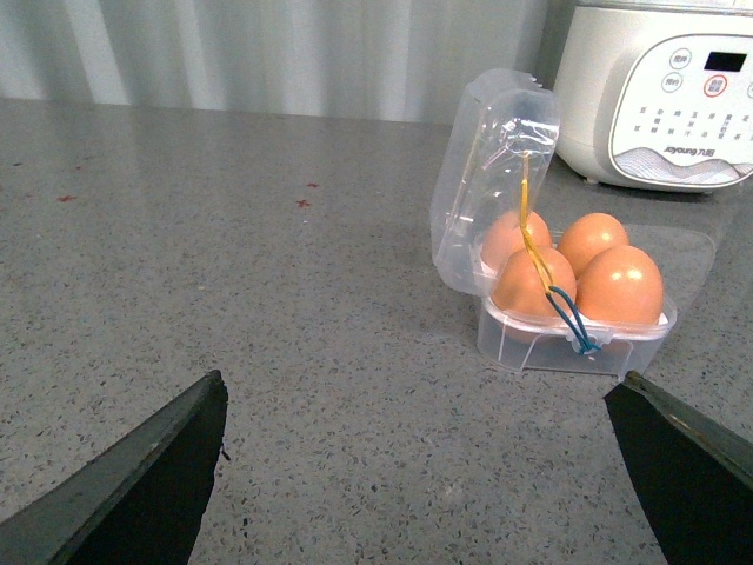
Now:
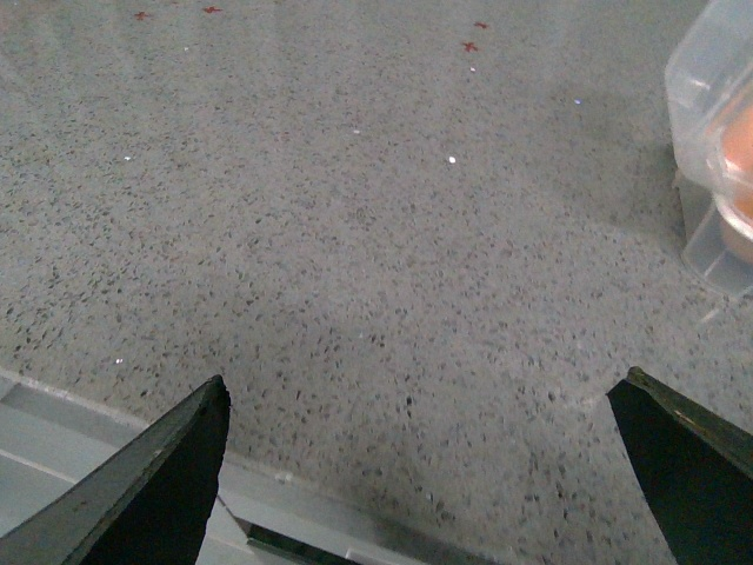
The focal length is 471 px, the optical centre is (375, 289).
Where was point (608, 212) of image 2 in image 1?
[418, 321]
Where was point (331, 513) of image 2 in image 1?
out of view
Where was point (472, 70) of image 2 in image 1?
[304, 222]
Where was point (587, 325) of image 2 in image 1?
[403, 418]
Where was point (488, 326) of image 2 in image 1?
[318, 437]
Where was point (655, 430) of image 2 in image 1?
on the gripper
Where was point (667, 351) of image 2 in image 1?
[469, 426]
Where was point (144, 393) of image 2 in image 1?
out of view
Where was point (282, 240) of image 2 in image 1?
[127, 396]
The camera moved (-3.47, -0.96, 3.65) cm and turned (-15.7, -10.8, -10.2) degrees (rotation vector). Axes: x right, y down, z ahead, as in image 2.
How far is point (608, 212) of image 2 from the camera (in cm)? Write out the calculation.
In image 1: (418, 321)
Lens distortion: small
Corrected for the turn = (418, 321) rotated by (15.7, 10.8, 10.2) degrees = (517, 205)
Shift in x = 517 - 608 = -91 px
Pixels from centre = 517 - 375 = 142 px
Depth = (focal length * move right - pixels from centre * move ahead) / shift = (471 * (-3.47) - 142 * 3.65) / (-91) = (-1634.37 - 518.3) / (-91) = -2152.67 / (-91) = 23.7 cm
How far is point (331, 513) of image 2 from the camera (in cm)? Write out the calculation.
In image 1: out of view, so can't triangulate
Depth by eye: about 14.0 cm
